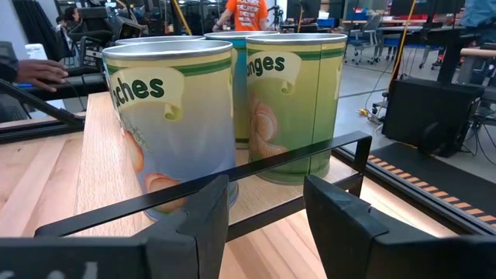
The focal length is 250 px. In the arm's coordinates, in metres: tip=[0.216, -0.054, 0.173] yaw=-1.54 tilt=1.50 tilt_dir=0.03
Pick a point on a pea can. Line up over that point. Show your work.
Pea can: at (238, 82)
Where the gripper would land: below the image
Offset right in the image ≈ -0.016 m
Offset up in the image ≈ 0.100 m
Image right, in the arm's axes = (cos(yaw), sin(yaw)) = (cos(-1.54), sin(-1.54)) = (0.031, -1.000)
Image up, in the arm's axes = (-sin(yaw), cos(yaw)) = (1.000, 0.031)
Move = offset right · image right + offset up · image up = -0.016 · (0.031, -1.000) + 0.100 · (1.000, 0.031) = (0.100, 0.019) m
New position = tip + move = (0.216, -0.054) + (0.100, 0.019) = (0.316, -0.035) m
Length of the move = √(0.100² + 0.019²) = 0.102 m
Lined up before the move (within 0.02 m)? 0.102 ≥ 0.02, so no
